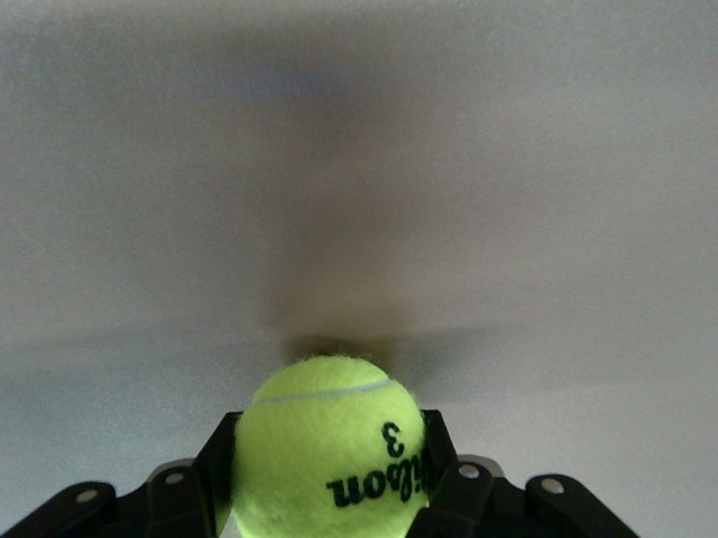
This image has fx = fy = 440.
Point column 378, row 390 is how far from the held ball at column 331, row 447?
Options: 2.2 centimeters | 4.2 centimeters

2.2 centimeters

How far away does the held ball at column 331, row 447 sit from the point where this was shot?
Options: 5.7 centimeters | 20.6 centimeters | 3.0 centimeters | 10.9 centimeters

10.9 centimeters

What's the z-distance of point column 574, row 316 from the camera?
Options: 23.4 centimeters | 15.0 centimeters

15.0 centimeters

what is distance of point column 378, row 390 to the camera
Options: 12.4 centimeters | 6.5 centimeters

12.4 centimeters

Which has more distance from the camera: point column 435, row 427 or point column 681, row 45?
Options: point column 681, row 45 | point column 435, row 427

point column 435, row 427

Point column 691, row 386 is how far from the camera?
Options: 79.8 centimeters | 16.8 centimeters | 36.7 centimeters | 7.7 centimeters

16.8 centimeters

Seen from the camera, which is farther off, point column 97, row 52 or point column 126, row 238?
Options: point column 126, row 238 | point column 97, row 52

point column 126, row 238

